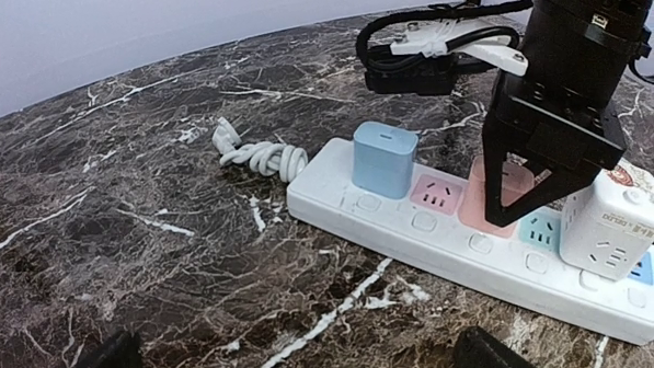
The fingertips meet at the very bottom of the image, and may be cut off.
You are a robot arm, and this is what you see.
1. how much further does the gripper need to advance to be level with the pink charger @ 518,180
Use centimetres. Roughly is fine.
approx. 12 cm
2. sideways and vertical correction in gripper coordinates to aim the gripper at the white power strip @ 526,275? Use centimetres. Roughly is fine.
right 14 cm, then down 6 cm
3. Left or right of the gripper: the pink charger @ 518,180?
right
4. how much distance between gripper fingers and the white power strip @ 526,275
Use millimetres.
approx. 180 mm
